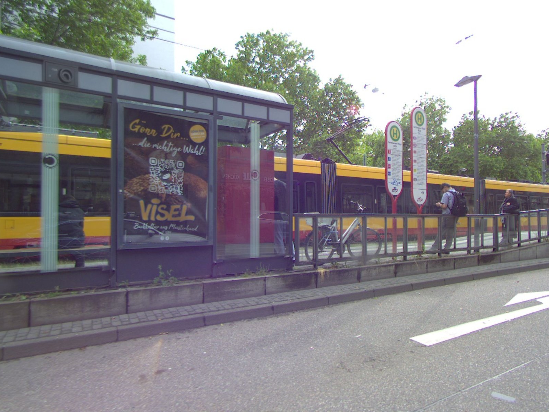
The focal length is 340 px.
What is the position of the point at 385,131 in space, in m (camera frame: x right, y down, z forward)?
(2.36, -1.52, 7.22)

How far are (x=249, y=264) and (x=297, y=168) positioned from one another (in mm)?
7858

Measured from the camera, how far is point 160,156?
15.6 feet

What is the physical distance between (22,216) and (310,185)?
908 cm

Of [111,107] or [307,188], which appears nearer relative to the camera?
[111,107]

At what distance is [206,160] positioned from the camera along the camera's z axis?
498 centimetres

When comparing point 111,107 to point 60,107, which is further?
point 60,107

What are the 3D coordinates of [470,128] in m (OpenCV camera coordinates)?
(5.16, -1.96, 8.91)

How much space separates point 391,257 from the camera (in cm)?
704

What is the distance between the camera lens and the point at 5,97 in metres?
5.30

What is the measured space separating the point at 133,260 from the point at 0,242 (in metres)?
6.09

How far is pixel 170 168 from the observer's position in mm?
4804

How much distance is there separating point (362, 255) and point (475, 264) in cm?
337

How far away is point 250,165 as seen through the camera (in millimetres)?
5483

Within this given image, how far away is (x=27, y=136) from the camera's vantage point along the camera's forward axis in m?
8.55

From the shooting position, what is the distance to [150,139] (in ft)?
15.1

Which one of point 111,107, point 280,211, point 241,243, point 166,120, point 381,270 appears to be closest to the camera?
point 111,107

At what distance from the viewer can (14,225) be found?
836 cm

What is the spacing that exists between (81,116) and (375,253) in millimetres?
5891

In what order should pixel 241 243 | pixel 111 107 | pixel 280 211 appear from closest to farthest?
pixel 111 107 < pixel 241 243 < pixel 280 211

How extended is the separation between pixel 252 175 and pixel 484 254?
6.60 m

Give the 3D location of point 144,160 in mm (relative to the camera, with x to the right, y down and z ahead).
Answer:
(-1762, -589, 4597)

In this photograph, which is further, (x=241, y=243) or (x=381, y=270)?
(x=381, y=270)
